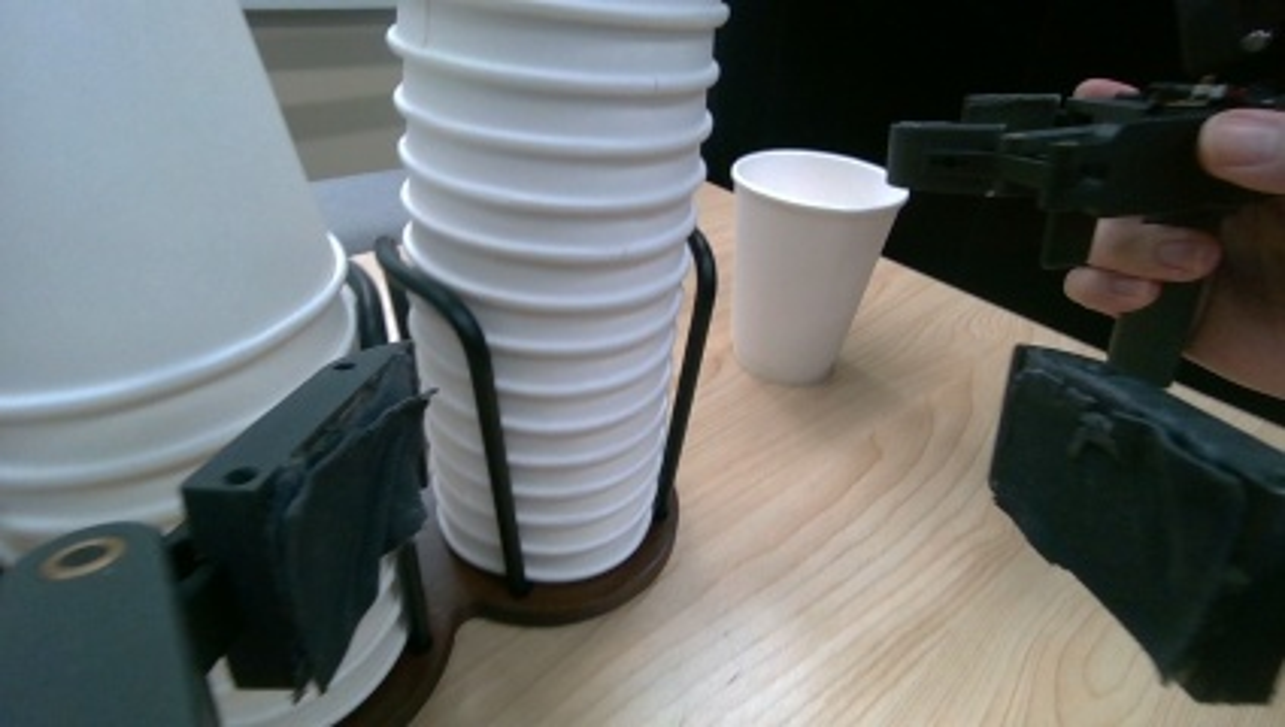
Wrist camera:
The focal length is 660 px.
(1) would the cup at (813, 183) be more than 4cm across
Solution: Yes.
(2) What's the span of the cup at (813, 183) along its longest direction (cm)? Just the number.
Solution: 12.7
